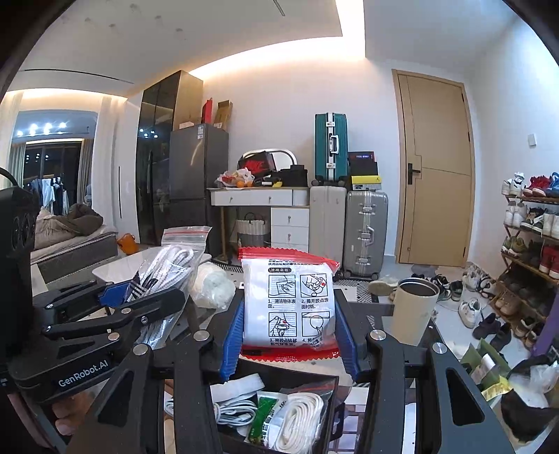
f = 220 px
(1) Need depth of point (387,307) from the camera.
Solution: It's 50.7 centimeters away.
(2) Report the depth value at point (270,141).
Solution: Close to 215.3 centimeters.
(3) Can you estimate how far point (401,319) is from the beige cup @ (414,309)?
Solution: About 3.6 centimeters.
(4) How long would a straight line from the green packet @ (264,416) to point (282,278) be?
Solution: 19.4 centimeters or so.
